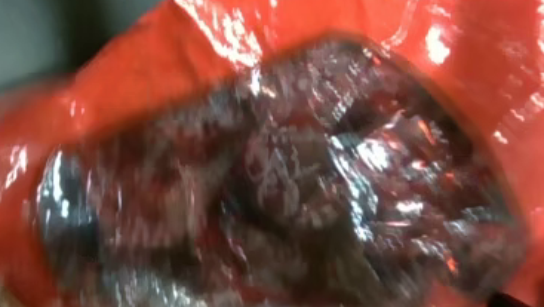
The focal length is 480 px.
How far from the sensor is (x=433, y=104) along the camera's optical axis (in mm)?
88

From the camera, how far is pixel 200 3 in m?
0.088

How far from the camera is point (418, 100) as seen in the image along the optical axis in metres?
0.089

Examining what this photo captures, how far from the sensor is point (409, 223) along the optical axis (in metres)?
0.093

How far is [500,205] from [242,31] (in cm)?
5.6

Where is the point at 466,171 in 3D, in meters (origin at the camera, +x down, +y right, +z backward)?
(0.003, 0.035, -0.089)

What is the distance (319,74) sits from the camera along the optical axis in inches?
3.51

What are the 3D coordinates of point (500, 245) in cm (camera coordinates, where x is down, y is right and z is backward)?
(1.7, 4.1, -9.0)

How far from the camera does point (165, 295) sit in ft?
0.307

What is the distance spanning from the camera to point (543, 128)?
8.6 cm

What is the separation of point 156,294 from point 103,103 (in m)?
0.038

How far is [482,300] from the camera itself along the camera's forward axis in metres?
0.094

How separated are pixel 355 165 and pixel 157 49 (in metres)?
0.043

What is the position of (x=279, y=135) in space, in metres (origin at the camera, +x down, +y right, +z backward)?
(-0.003, 0.001, -0.090)

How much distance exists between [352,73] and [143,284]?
0.057 m

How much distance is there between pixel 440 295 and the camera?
94 mm

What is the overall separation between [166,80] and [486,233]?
65 mm
